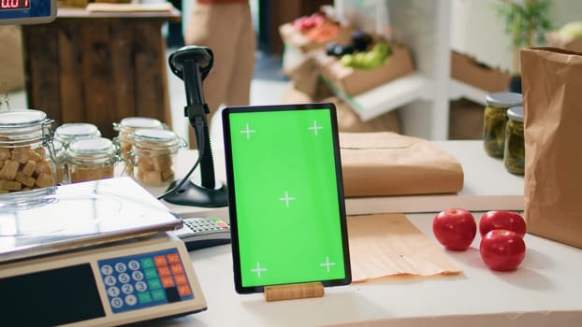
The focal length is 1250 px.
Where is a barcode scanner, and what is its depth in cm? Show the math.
Location: (196, 117)
Endpoints: (193, 46), (200, 205)
Size in pixels = √((200 − 193)² + (205 − 46)²) = 159 px
Physical size ≈ 25.6 cm
Distance = focal length × physical size ÷ size in pixels = 1250 × 25.6 ÷ 159 = 201.3 cm
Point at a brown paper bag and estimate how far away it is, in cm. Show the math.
Location: (396, 165)
Endpoints: (341, 159), (463, 175)
Size in pixels = √((463 − 341)² + (175 − 159)²) = 123 px
Physical size ≈ 20.2 cm
Distance = focal length × physical size ÷ size in pixels = 1250 × 20.2 ÷ 123 = 205.3 cm
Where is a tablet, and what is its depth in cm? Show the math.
Location: (284, 196)
Endpoints: (277, 106), (294, 282)
Size in pixels = √((294 − 277)² + (282 − 106)²) = 177 px
Physical size ≈ 24.7 cm
Distance = focal length × physical size ÷ size in pixels = 1250 × 24.7 ÷ 177 = 174.4 cm
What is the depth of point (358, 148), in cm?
212.1
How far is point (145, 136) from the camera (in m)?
2.085
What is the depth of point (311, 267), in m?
1.732
